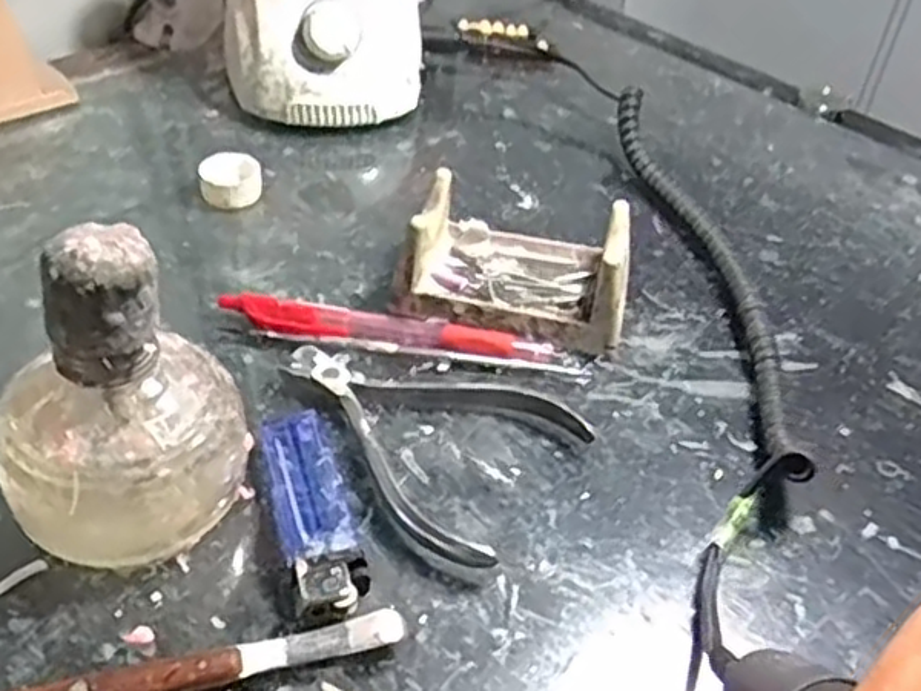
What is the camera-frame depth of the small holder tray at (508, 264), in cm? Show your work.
Edges: (406, 240), (629, 281)
Physical size parallel to the image plane ~ 10.0 cm
Apparent size = sqrt((629 - 406)**2 + (281 - 240)**2) = 227 px
Focal length ~ 920 px
Depth = focal length * physical size / apparent size = 920 * 10.0 / 227 = 40.5 cm
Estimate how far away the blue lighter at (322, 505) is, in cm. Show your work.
Edges: (288, 414), (339, 619)
Physical size parallel to the image plane ~ 7.1 cm
Apparent size = sqrt((339 - 288)**2 + (619 - 414)**2) = 211 px
Depth = focal length * physical size / apparent size = 920 * 7.1 / 211 = 31.0 cm
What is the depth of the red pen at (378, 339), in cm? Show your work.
Edges: (223, 308), (576, 362)
Physical size parallel to the image plane ~ 14.9 cm
Apparent size = sqrt((576 - 223)**2 + (362 - 308)**2) = 357 px
Depth = focal length * physical size / apparent size = 920 * 14.9 / 357 = 38.4 cm
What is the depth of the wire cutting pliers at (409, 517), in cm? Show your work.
Edges: (281, 367), (594, 438)
Physical size parallel to the image plane ~ 12.0 cm
Apparent size = sqrt((594 - 281)**2 + (438 - 367)**2) = 321 px
Depth = focal length * physical size / apparent size = 920 * 12.0 / 321 = 34.4 cm
